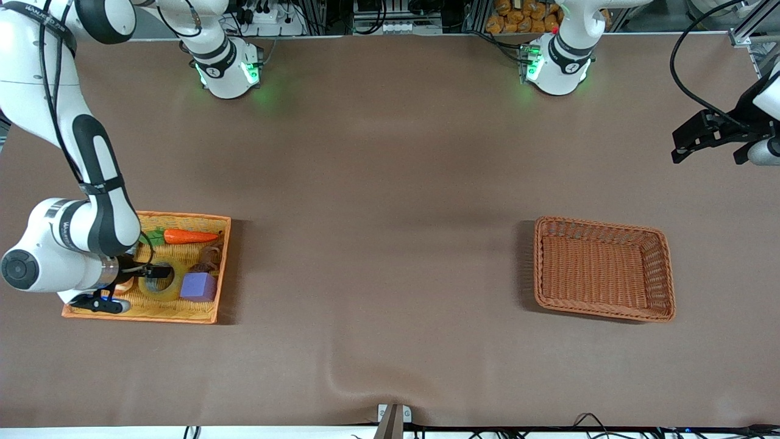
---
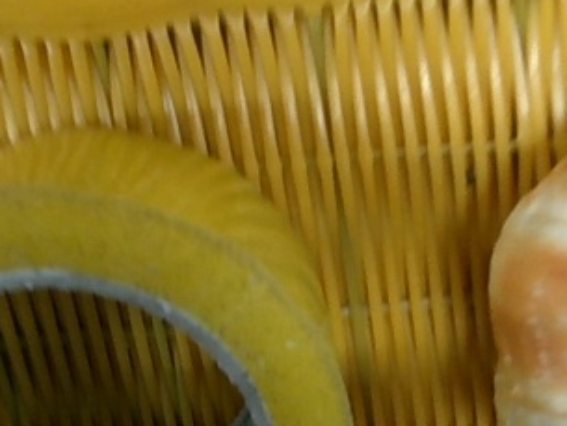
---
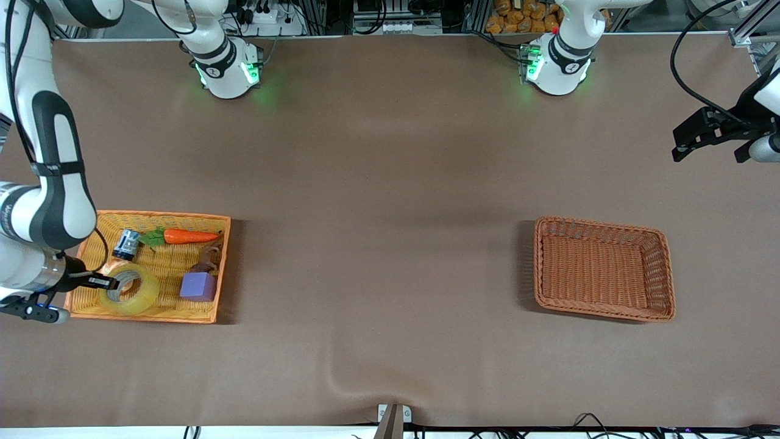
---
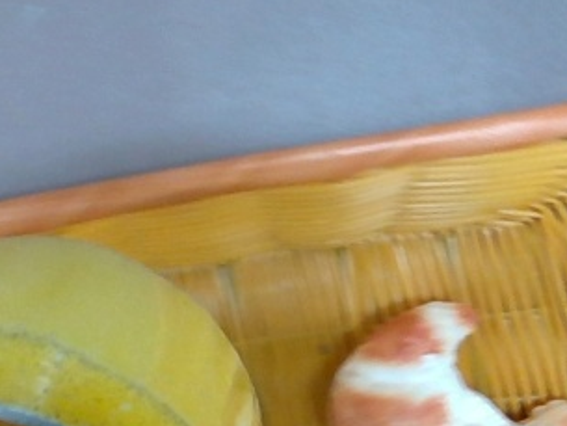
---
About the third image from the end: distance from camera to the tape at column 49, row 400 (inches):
7.2
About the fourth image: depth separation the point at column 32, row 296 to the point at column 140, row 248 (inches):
4.7
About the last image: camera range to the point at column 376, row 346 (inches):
10.0
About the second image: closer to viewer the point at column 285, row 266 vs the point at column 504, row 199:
point at column 285, row 266
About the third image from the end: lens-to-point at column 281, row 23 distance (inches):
6.1
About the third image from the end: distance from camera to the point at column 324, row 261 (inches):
6.8
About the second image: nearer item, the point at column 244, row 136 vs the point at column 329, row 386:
point at column 329, row 386
